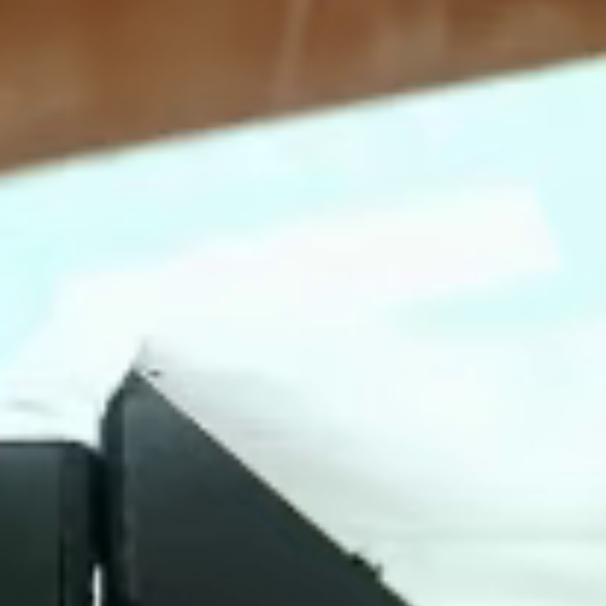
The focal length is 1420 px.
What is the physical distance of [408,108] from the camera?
1.157 meters

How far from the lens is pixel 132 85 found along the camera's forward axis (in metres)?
1.513

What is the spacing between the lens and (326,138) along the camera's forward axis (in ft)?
3.661

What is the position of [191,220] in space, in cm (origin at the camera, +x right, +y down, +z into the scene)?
(-8.1, -6.0, 102.9)

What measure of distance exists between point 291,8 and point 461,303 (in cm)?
76.2

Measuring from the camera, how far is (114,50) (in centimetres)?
155.4

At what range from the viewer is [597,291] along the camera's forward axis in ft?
3.439

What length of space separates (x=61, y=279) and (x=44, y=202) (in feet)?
0.257

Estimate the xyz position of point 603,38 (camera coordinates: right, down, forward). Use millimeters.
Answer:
(364, -325, 1770)

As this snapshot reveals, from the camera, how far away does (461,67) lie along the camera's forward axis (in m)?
1.666

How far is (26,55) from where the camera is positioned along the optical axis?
1514 millimetres

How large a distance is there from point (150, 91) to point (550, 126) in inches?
19.92

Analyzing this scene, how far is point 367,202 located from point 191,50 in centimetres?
57.8

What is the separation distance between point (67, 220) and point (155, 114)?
1.625 feet

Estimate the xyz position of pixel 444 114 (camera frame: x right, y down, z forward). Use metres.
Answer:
(0.113, -0.152, 1.157)

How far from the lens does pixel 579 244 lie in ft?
3.535

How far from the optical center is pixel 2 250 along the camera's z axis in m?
0.978
